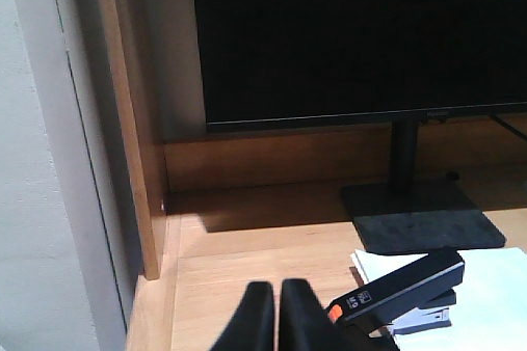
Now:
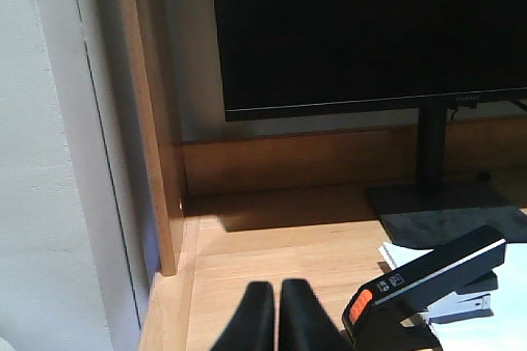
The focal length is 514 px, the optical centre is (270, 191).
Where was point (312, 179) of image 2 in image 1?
[290, 176]
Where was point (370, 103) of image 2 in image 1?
[346, 117]
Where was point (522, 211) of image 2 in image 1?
[485, 215]
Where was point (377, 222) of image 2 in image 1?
[351, 224]
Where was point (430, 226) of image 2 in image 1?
[399, 230]
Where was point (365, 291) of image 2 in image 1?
[336, 306]
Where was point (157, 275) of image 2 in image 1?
[141, 279]
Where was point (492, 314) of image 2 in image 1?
[450, 324]
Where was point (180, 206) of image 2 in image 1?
[162, 206]
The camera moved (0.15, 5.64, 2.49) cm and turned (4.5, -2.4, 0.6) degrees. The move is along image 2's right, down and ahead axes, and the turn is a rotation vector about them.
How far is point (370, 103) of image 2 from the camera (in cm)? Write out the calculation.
Match in image 1: (346, 117)
Lens distortion: small
Corrected for the turn = (346, 117) rotated by (-4.5, 2.4, -0.6) degrees = (367, 157)
Shift in y = 157 − 103 = 54 px
Pixels from centre = 157 − 191 = -34 px
Depth = (focal length × move down − pixels from centre × move ahead) / shift = (514 × 5.64 − (-34) × 2.49) / 54 = (2898.96 − (-84.66)) / 54 = 2983.62 / 54 = 55.3 cm
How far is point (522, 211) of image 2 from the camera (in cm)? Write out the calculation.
Match in image 1: (485, 215)
Lens distortion: small
Corrected for the turn = (485, 215) rotated by (-4.5, 2.4, -0.6) degrees = (513, 254)
Shift in y = 254 − 211 = 43 px
Pixels from centre = 254 − 191 = 63 px
Depth = (focal length × move down − pixels from centre × move ahead) / shift = (514 × 5.64 − 63 × 2.49) / 43 = (2898.96 − 156.87) / 43 = 2742.09 / 43 = 63.8 cm
